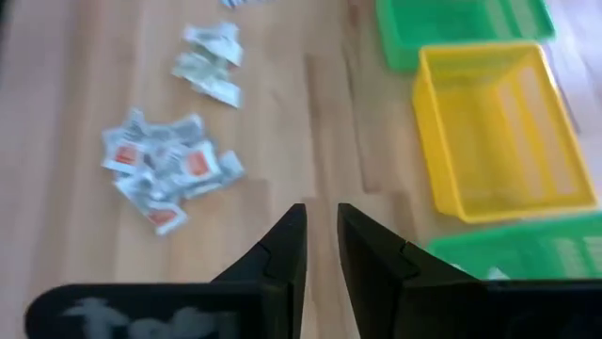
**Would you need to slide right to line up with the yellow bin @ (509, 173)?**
Yep

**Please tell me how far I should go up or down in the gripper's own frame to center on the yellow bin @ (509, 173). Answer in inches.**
It's 2.1 in down.

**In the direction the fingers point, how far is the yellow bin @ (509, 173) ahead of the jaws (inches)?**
Roughly 6.9 in.

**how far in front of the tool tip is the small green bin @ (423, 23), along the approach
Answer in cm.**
Around 28.2 cm to go.

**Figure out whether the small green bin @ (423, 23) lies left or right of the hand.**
It's right for the small green bin @ (423, 23).

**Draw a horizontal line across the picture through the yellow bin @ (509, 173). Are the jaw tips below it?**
Yep.

